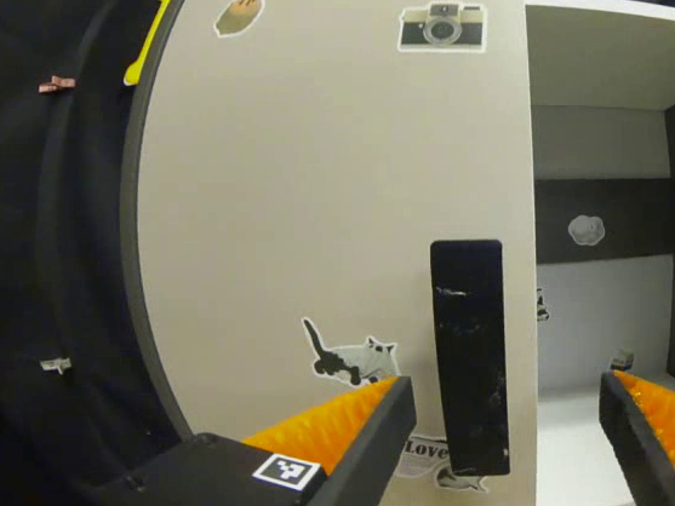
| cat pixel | (349, 356) |
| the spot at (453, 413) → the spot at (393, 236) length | 93 mm |
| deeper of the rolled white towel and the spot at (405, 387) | no rolled white towel in this image |
